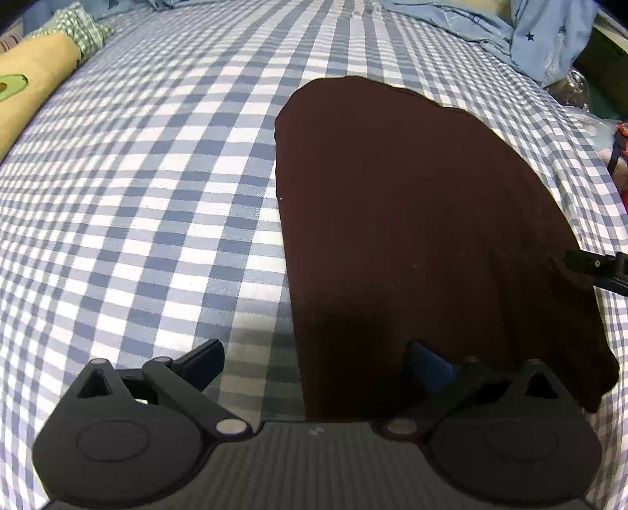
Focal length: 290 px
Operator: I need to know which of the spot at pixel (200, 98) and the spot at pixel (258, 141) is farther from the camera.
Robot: The spot at pixel (200, 98).
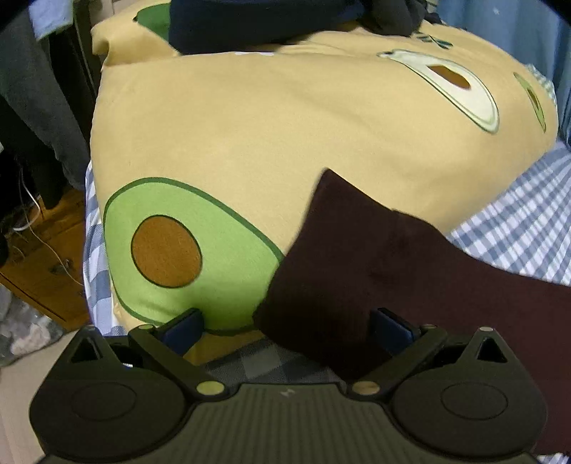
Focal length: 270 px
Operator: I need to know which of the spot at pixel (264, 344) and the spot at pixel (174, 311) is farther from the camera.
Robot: The spot at pixel (264, 344).
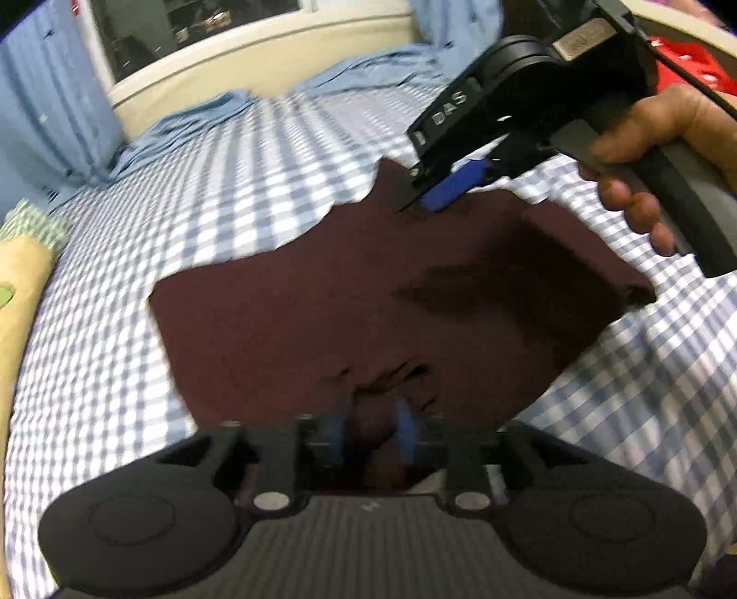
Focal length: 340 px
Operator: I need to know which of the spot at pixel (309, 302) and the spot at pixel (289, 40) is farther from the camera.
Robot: The spot at pixel (289, 40).
